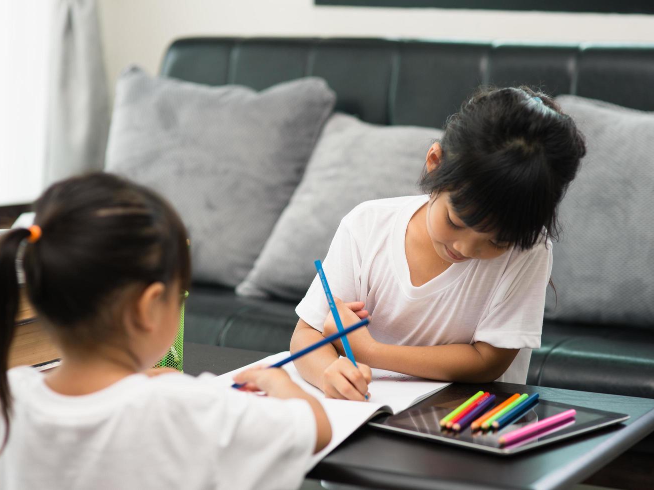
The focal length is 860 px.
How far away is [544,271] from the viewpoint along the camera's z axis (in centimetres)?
120

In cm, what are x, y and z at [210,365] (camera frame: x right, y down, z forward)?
(-15, 16, 114)

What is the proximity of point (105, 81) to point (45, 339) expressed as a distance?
2209 millimetres

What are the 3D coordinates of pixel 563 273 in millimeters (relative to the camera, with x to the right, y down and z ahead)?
(554, 67, 2006)

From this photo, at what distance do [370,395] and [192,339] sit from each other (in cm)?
106

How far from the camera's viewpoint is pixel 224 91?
8.12 ft

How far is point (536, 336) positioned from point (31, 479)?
27.4 inches

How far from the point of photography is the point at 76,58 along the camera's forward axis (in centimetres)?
303

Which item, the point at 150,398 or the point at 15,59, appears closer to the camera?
the point at 150,398

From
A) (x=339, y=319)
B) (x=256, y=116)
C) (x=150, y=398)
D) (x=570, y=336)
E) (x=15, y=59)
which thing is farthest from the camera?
(x=15, y=59)

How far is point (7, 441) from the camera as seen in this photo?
762mm

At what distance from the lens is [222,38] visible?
2705 millimetres

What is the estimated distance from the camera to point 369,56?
2.49 metres

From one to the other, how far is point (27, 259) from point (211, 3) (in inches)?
95.5

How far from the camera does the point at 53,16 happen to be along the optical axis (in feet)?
9.78

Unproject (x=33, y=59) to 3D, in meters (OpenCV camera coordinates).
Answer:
(-1.02, -0.65, 3.00)

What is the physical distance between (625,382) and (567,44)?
3.41ft

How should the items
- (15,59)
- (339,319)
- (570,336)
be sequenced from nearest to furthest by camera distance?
(339,319) < (570,336) < (15,59)

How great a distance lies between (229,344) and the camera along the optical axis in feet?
6.40

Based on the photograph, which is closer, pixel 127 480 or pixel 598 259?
pixel 127 480

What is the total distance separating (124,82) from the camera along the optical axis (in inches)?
101

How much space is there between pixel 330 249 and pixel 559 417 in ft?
1.63

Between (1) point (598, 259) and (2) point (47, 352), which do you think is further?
(1) point (598, 259)
